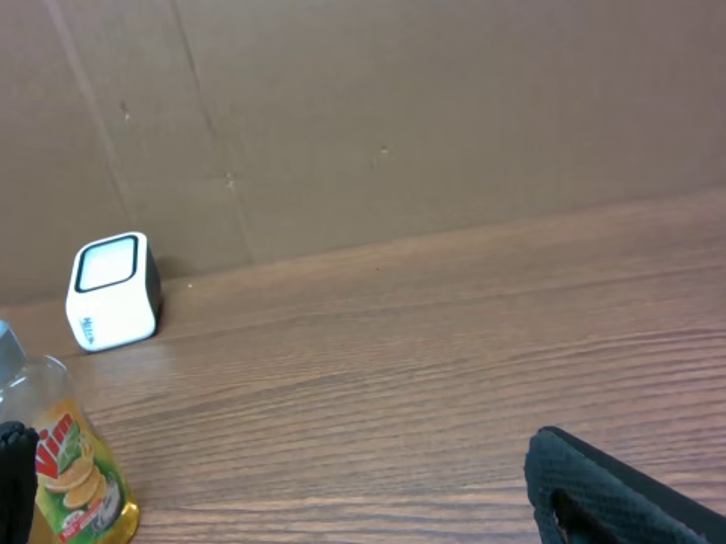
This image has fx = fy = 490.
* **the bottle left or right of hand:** left
